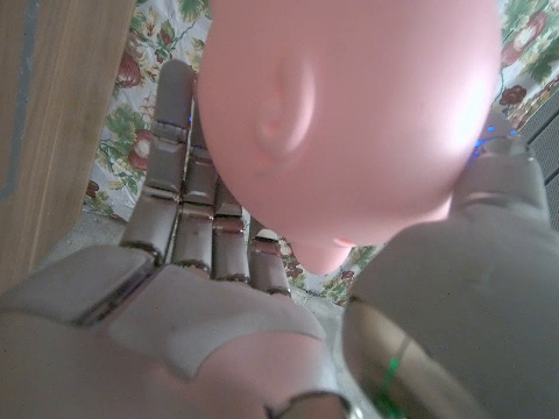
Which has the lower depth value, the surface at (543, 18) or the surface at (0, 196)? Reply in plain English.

Looking at the surface at (543, 18) and the surface at (0, 196), the camera sits closer to the surface at (0, 196).

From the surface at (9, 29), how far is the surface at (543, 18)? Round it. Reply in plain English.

Straight-line distance, the surface at (9, 29) to the surface at (543, 18): 86 centimetres.

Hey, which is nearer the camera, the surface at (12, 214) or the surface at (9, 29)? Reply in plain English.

Measured from the camera, the closer of the surface at (12, 214) and the surface at (9, 29) is the surface at (9, 29).

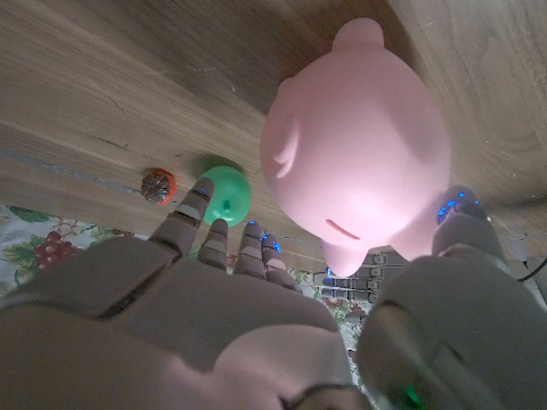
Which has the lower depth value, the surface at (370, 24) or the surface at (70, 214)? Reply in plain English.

Looking at the surface at (370, 24) and the surface at (70, 214), the camera sits closer to the surface at (370, 24).

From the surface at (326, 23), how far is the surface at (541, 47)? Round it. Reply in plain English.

Straight-line distance, the surface at (326, 23) to the surface at (541, 47): 14 centimetres.

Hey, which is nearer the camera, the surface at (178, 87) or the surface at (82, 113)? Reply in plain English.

Measured from the camera, the closer of the surface at (178, 87) and the surface at (82, 113) is the surface at (178, 87).

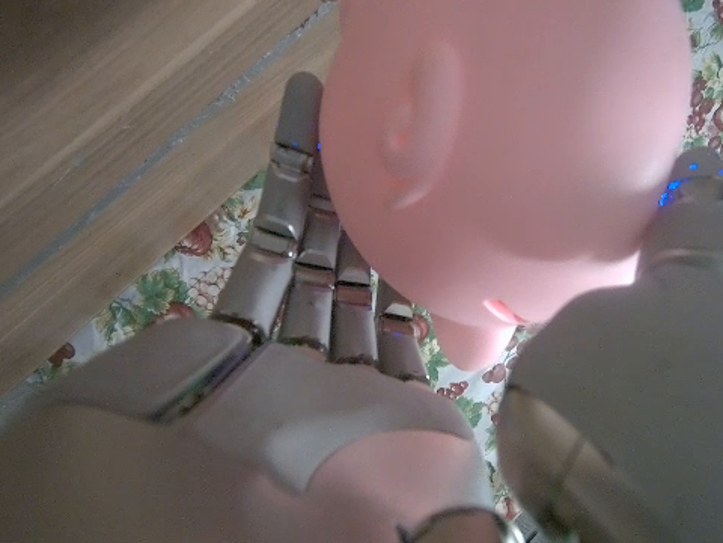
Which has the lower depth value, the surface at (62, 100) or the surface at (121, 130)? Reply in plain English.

Looking at the surface at (62, 100) and the surface at (121, 130), the camera sits closer to the surface at (62, 100).

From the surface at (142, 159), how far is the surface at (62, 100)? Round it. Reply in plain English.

Straight-line distance, the surface at (142, 159) to the surface at (62, 100): 11 centimetres.

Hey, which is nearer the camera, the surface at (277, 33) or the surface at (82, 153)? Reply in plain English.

Measured from the camera, the closer of the surface at (277, 33) and the surface at (82, 153) is the surface at (82, 153).

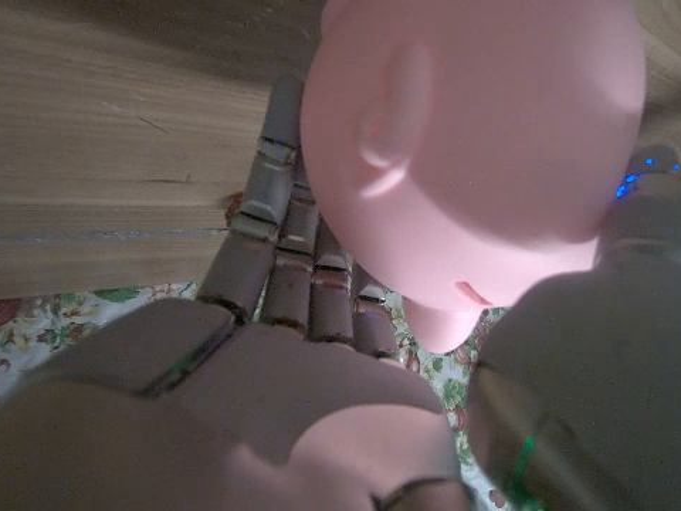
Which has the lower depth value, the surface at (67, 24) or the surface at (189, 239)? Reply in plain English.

Looking at the surface at (67, 24) and the surface at (189, 239), the camera sits closer to the surface at (67, 24).

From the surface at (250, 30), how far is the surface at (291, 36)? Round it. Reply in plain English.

Straight-line distance, the surface at (250, 30) to the surface at (291, 36): 2 centimetres.

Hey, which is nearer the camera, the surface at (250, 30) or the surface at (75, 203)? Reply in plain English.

Measured from the camera, the closer of the surface at (250, 30) and the surface at (75, 203) is the surface at (250, 30).

